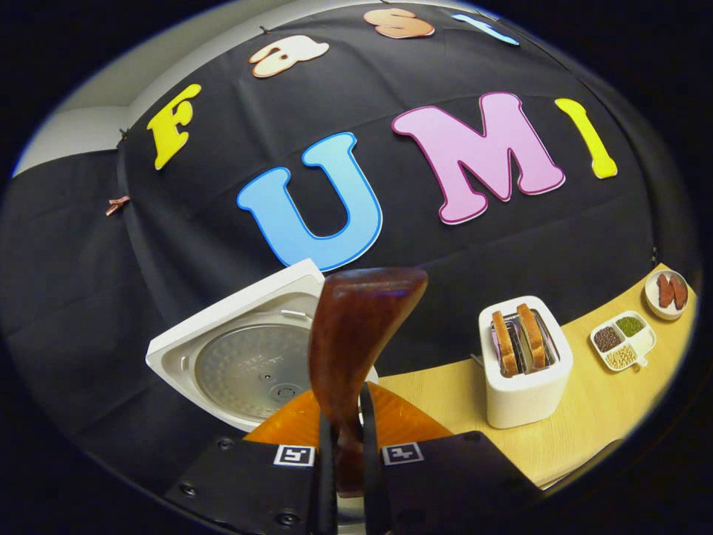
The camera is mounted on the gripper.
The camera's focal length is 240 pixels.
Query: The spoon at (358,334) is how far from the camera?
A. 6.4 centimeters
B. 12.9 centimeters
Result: A
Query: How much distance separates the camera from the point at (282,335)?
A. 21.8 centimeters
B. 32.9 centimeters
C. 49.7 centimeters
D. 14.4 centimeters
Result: A
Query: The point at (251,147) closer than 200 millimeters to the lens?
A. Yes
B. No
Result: B
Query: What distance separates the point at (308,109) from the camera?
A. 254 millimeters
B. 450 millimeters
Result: B
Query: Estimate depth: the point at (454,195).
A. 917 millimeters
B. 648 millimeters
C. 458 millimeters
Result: C
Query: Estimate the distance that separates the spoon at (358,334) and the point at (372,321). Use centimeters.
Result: 0.6 centimeters
